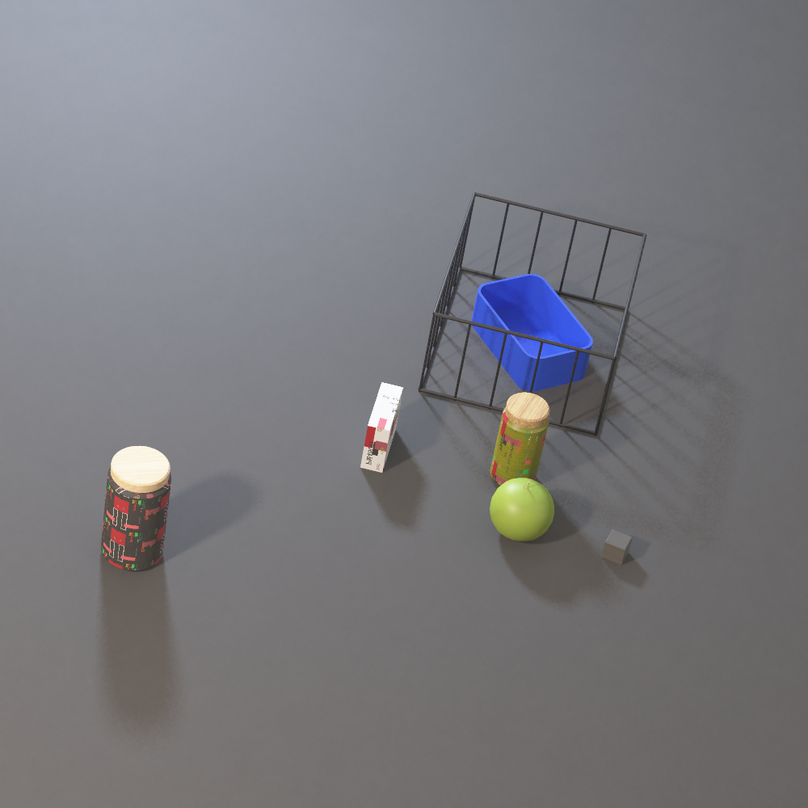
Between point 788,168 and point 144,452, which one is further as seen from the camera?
point 788,168

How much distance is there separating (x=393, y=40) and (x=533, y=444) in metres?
1.032

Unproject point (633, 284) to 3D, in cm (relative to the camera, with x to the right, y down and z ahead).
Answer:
(30.9, -16.2, 368.0)

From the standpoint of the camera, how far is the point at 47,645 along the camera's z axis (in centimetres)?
322.6

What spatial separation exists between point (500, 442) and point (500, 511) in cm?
11.2

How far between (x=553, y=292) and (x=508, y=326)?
0.259ft

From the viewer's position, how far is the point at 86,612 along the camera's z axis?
327.6cm

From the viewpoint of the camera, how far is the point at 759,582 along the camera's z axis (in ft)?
11.415

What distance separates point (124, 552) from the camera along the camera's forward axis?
331.1 cm

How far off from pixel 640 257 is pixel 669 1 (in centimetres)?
90.1

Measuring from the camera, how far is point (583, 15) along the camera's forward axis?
4.422 metres

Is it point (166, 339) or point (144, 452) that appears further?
point (166, 339)

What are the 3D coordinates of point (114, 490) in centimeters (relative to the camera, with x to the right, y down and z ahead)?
(-34.6, 10.3, 325.8)

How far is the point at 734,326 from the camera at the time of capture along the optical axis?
152.28 inches

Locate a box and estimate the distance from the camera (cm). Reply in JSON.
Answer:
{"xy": [381, 427], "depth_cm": 348.6}

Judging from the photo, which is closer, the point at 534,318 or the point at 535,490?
the point at 535,490

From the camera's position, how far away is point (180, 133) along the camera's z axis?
13.210ft

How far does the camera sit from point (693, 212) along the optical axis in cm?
406.0
